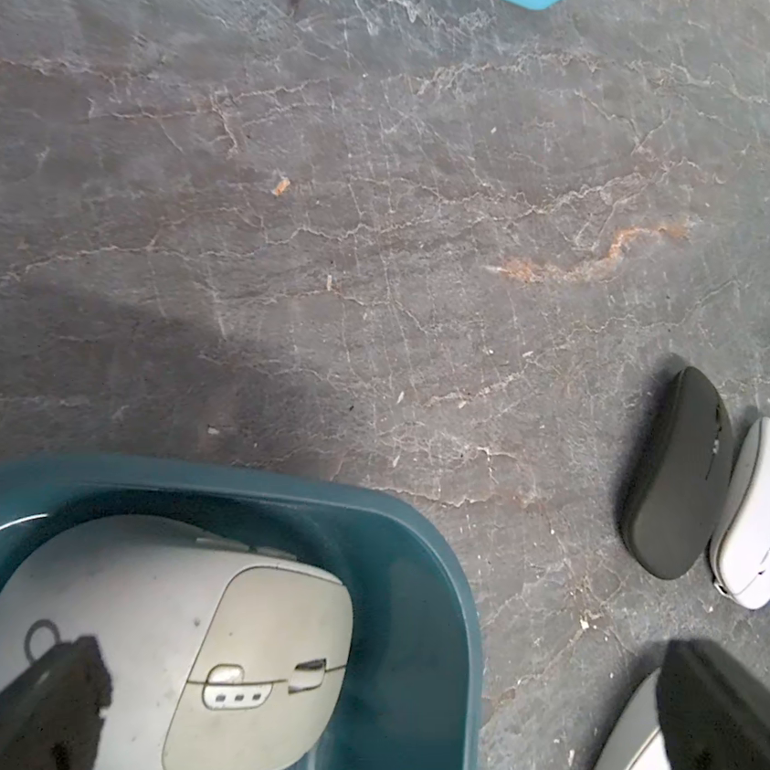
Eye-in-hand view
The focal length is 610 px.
Q: Before grasping, the arm should get the black mouse at (676, 498) into the image centre. Should the camera yaw right or left?
A: Right
Q: Should the camera swing right or left to bring the black mouse at (676, 498) toward the centre of the view?
A: Right
